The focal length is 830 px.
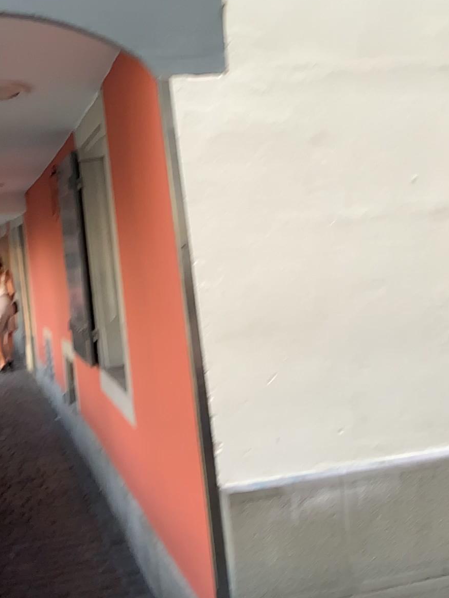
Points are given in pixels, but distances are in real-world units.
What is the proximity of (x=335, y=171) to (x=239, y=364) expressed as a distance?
2.27 ft

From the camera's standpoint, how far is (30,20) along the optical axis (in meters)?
2.45

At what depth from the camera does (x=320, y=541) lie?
263 cm

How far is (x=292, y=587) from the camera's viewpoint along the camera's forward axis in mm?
2607

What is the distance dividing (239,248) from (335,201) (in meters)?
0.36

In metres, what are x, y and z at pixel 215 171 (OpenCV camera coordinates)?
(-0.03, -0.40, 2.54)

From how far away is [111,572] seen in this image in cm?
384

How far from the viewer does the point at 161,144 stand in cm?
252

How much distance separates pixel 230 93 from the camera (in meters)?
2.54

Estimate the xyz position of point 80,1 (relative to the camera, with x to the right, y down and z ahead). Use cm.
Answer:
(-43, -90, 242)

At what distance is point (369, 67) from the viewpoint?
266 cm

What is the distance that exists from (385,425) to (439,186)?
0.80m

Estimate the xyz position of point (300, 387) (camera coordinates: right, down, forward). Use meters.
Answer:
(0.24, 0.28, 2.63)

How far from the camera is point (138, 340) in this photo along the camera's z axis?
10.1ft

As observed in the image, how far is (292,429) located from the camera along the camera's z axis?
8.58ft
